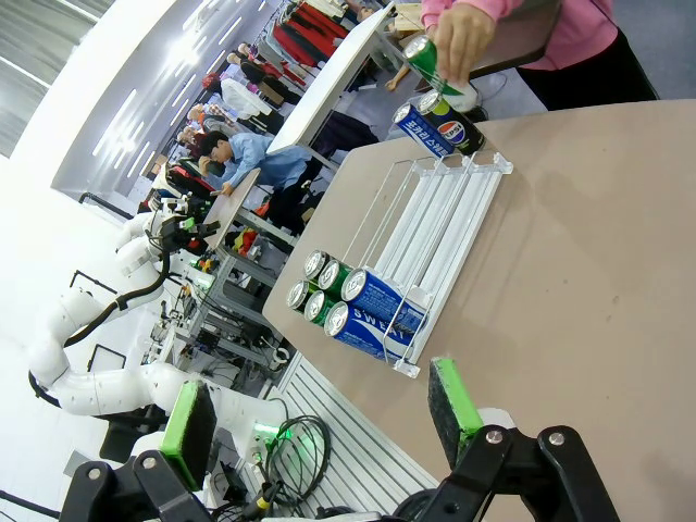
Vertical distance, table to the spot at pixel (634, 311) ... 0.0 cm
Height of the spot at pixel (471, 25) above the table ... 20.5 cm
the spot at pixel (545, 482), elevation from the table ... 30.9 cm
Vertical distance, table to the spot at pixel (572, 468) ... 31.3 cm
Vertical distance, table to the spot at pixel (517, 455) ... 31.4 cm
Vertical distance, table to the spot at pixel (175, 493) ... 38.7 cm
